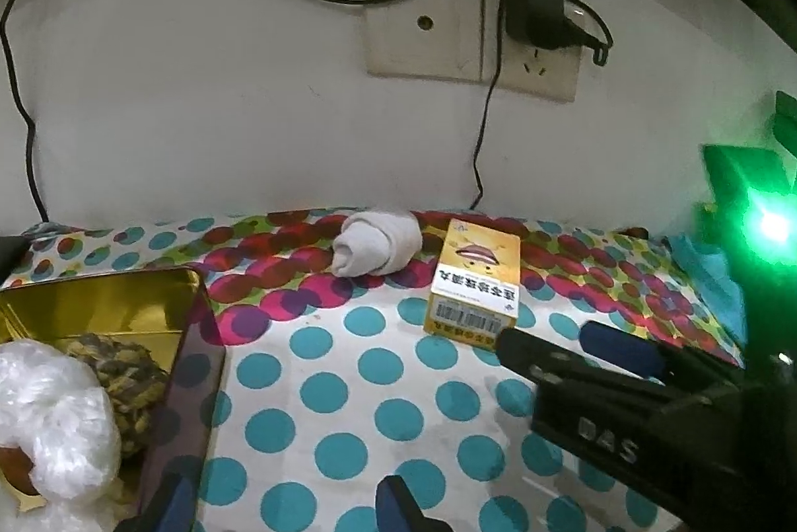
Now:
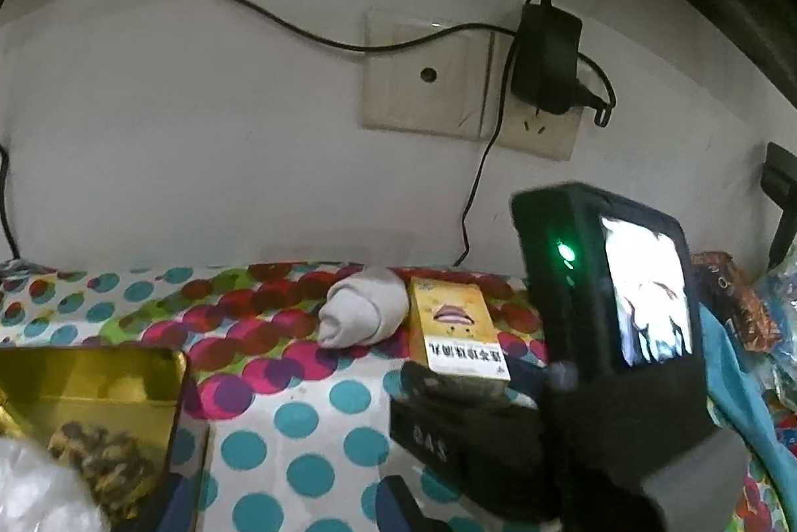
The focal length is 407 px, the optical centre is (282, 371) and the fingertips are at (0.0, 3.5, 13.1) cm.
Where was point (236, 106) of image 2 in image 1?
[245, 63]
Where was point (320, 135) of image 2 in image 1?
[327, 85]
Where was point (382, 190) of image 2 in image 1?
[392, 134]
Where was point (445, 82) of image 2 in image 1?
[441, 29]
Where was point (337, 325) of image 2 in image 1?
[349, 254]
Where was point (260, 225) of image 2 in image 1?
[276, 174]
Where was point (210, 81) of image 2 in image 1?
[218, 42]
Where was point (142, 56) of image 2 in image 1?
[153, 26]
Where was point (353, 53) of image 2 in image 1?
[350, 7]
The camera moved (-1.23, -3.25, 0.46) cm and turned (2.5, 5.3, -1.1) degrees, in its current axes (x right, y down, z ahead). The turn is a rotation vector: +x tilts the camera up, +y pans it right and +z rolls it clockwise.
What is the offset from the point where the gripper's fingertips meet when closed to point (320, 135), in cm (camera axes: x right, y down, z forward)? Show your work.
Same point in image 1: (327, 85)
Lens distortion: too large to triangulate
Depth ~ 24.1 cm
Right of the camera ~ 2.6 cm
Down from the camera ~ -15.9 cm
Offset = (right, down, depth) - fingertips = (2.6, -15.9, 24.1) - (0.0, 3.5, 13.1) = (2.6, -19.4, 11.0) cm
Between the fingers? no
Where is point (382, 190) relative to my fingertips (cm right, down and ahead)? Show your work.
Same point in image 1: (392, 134)
Lens distortion: too large to triangulate
Depth ~ 26.9 cm
Right of the camera ~ 7.3 cm
Down from the camera ~ -13.2 cm
Offset = (right, down, depth) - fingertips = (7.3, -13.2, 26.9) - (0.0, 3.5, 13.1) = (7.3, -16.7, 13.8) cm
Between the fingers? no
